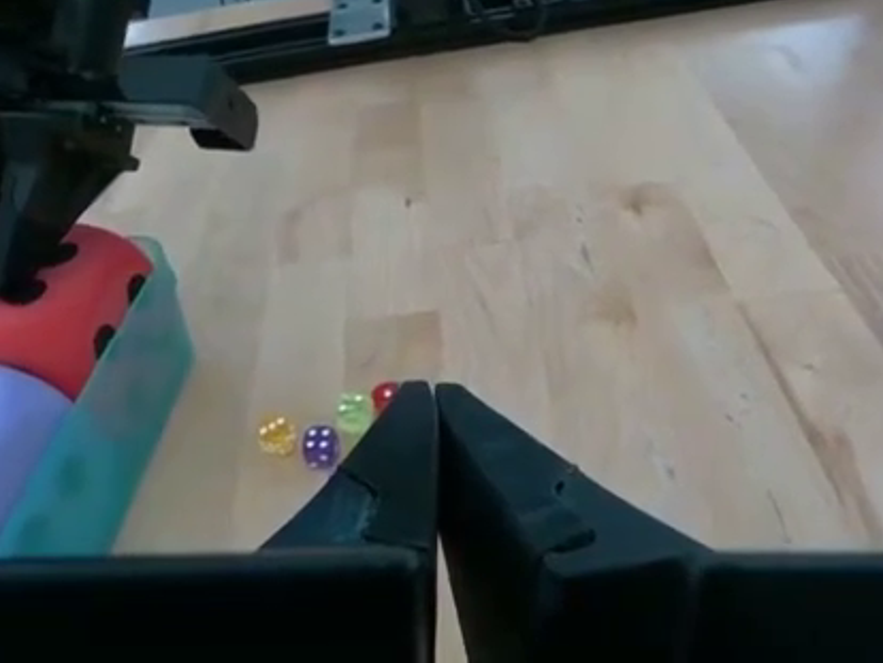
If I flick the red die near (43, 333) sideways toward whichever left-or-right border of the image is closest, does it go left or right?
left
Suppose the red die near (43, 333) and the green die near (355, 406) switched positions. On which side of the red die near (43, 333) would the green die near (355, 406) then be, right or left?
left
